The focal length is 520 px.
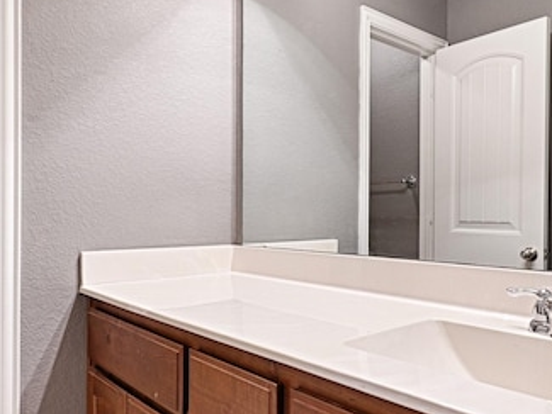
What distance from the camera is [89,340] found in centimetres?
151

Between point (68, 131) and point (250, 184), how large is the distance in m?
0.62

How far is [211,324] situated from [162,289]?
0.52 m

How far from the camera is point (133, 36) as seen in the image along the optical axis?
1.63 m

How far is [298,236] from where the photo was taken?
64.6 inches

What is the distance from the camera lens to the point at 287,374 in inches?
33.2

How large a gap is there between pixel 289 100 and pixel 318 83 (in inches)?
5.3

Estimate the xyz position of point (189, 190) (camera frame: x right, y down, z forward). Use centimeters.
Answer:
(-29, -5, 175)

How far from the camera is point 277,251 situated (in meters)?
1.67

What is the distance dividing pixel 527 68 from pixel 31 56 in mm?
1262

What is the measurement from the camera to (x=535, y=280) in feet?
3.43

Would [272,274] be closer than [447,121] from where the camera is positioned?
No

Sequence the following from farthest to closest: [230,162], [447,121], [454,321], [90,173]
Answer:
[230,162] → [90,173] → [447,121] → [454,321]

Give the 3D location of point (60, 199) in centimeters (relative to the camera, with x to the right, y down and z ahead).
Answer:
(-61, -2, 148)

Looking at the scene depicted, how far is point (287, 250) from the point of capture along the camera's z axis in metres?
1.64

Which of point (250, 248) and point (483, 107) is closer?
point (483, 107)

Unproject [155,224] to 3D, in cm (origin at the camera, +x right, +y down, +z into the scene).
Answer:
(-39, 6, 167)

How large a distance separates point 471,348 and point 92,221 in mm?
1099

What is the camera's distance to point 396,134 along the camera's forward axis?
136 cm

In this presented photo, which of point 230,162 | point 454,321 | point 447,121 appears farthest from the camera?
point 230,162

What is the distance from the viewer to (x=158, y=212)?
1681 millimetres

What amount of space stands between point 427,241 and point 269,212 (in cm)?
64

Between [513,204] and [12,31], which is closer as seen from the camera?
[513,204]
